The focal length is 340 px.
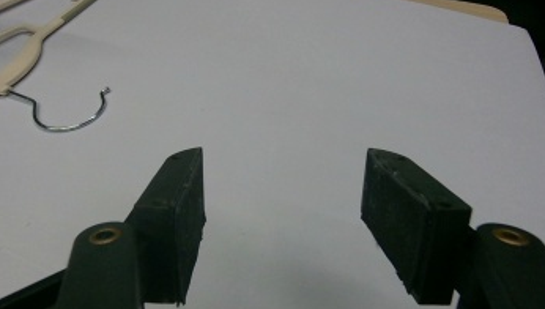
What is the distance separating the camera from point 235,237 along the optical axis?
0.174m

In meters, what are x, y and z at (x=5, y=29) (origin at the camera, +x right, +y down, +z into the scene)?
(-0.249, -0.117, 0.303)

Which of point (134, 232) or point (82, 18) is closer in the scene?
point (134, 232)

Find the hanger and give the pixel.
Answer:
(2, 51)

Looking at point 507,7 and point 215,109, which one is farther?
point 507,7

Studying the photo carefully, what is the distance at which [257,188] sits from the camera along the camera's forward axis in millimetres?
195

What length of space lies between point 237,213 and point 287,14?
0.238 metres

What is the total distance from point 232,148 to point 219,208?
0.148ft

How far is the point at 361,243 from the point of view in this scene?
0.577 ft

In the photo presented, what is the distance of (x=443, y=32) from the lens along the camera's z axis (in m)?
0.334

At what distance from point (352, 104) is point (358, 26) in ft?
0.405

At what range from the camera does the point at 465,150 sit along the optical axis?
0.744 ft

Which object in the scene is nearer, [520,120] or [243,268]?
[243,268]

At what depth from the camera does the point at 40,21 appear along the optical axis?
31.7 cm

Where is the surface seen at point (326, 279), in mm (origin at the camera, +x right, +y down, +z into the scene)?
(25, 59, 162)

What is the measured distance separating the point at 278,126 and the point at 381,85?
3.78 inches

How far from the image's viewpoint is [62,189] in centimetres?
18.6

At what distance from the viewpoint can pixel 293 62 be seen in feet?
0.940
